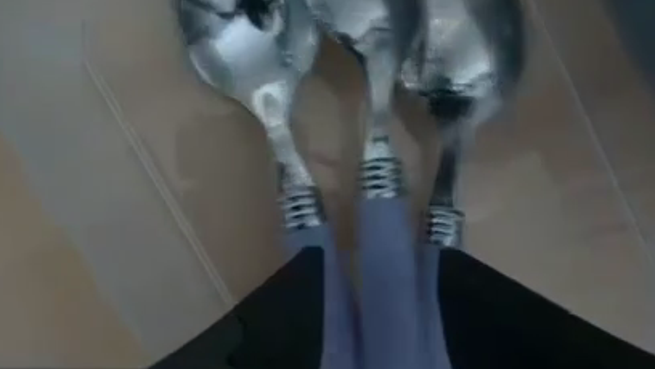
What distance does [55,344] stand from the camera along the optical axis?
5.20 inches

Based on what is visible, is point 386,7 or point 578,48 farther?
point 578,48

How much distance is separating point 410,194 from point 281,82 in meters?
0.05

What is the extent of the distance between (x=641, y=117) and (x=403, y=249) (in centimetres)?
9.9

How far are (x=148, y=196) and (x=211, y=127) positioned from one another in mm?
24

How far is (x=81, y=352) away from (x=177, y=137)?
2.37 inches

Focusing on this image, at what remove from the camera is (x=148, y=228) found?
0.443ft

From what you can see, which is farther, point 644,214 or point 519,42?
point 644,214

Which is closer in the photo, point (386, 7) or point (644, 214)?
point (386, 7)

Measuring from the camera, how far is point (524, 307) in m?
0.08

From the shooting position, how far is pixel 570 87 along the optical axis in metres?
0.16

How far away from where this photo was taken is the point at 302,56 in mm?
117

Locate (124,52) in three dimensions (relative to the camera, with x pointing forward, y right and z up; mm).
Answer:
(132, -51, 33)

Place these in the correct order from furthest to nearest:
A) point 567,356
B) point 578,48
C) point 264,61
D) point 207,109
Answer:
point 578,48, point 207,109, point 264,61, point 567,356

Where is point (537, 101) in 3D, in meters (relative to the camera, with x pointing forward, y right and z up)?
(0.155, 0.063, 0.025)

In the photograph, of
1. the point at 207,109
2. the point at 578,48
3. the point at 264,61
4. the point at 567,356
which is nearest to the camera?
the point at 567,356

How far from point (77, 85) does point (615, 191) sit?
159 mm

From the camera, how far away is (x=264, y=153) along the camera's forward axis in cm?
14.0

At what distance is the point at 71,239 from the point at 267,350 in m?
0.09

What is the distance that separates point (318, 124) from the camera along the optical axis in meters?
0.14

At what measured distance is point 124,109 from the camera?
0.13m

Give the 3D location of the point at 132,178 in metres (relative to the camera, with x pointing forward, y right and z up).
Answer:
(0.134, -0.050, 0.001)

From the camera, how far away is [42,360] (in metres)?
0.13
